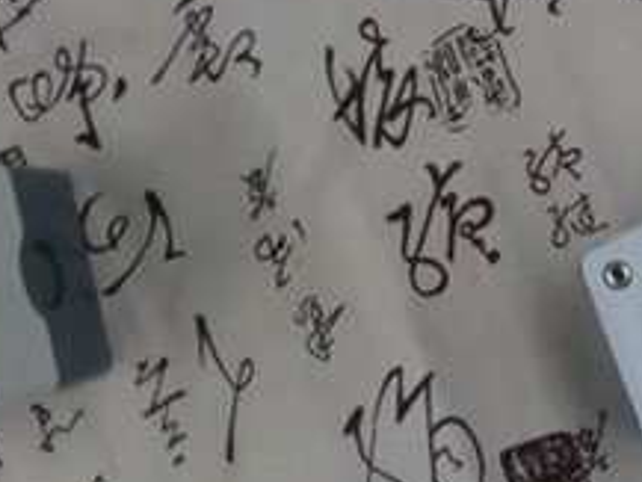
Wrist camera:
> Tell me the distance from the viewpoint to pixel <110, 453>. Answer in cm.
About 47.7 centimetres from the camera.
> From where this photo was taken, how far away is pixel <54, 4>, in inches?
Maybe 18.7 inches.
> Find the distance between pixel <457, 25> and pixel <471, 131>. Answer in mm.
That's roughly 35 millimetres.
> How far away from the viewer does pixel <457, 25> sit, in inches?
It's roughly 17.2 inches from the lens.
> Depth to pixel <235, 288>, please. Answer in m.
0.463 metres or so.
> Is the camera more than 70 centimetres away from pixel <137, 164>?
No
